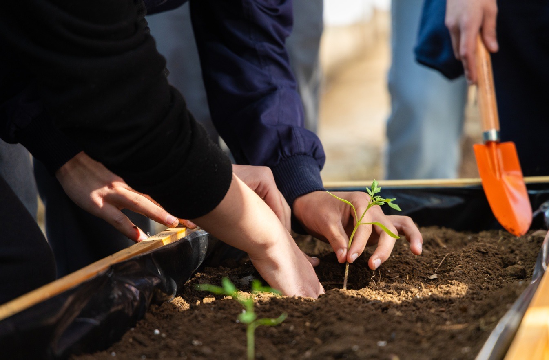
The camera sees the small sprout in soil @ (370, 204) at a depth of 75.0 centimetres.
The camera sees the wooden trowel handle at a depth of 105.2 centimetres.
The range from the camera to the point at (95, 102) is 62.0 centimetres.
